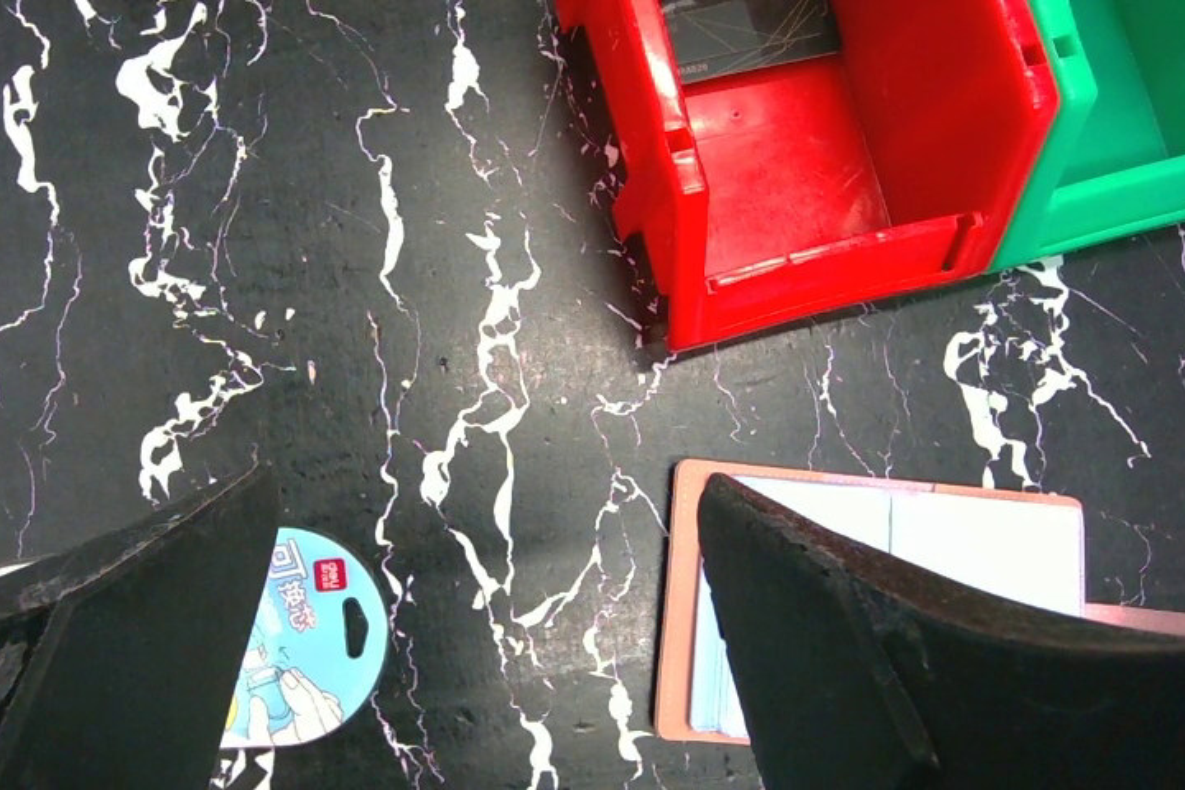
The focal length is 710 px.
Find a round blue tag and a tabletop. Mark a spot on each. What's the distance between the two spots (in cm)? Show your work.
Round blue tag: at (311, 634), depth ~ 26.6 cm
Tabletop: at (56, 247), depth ~ 27.8 cm
Difference in the image plane ~ 18.1 cm
Depth difference = 27.8 - 26.6 = 1.2 cm
Straight-line distance = sqrt(difference in the image plane**2 + depth difference**2) = sqrt(18.1**2 + 1.2**2) = 18.1 cm
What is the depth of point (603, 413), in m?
0.278
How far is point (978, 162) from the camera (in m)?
0.234
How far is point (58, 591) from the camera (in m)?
0.083
